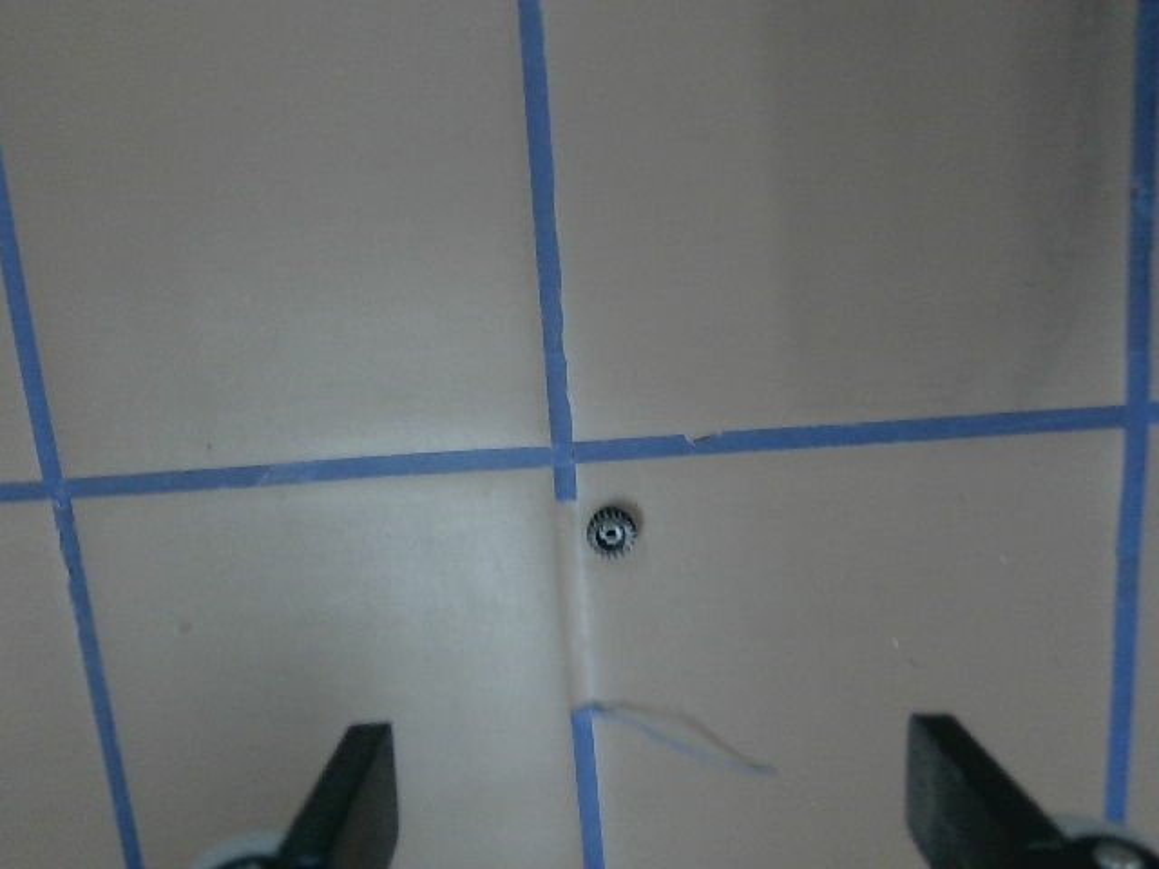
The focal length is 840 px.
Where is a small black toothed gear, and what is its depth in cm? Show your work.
Position in the image: (613, 533)
Endpoints: (612, 506), (612, 556)
Size in the image = 556 − 506 = 50 px
Real size ≈ 2.3 cm
Distance = focal length × real size / size in the image = 840 × 2.3 / 50 = 38.6 cm
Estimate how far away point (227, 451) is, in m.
0.387
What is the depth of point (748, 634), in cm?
38.7
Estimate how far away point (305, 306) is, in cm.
37.1
